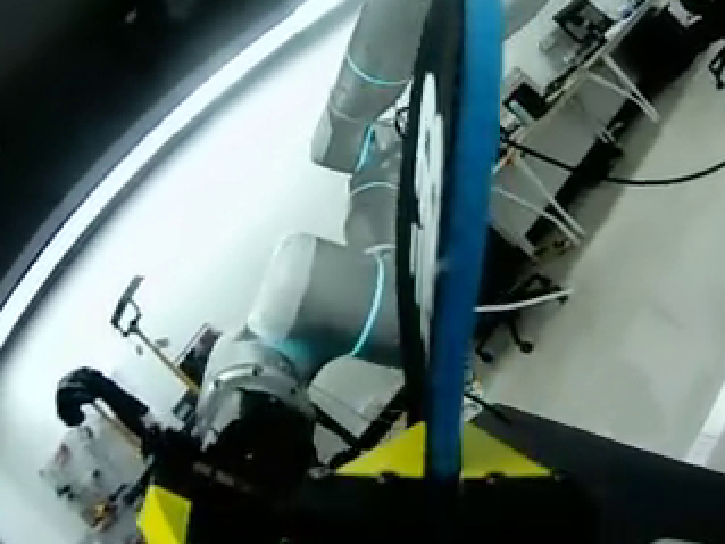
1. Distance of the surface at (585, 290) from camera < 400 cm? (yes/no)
yes
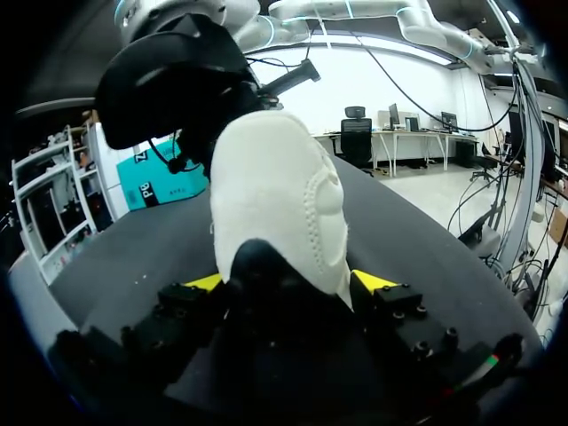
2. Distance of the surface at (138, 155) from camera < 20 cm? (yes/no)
no
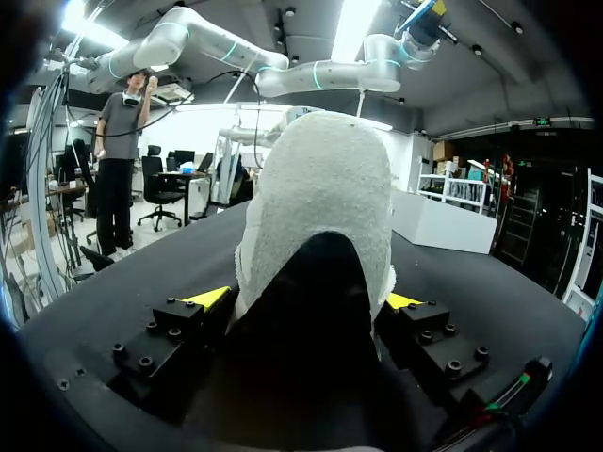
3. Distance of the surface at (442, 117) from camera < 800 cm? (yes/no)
yes
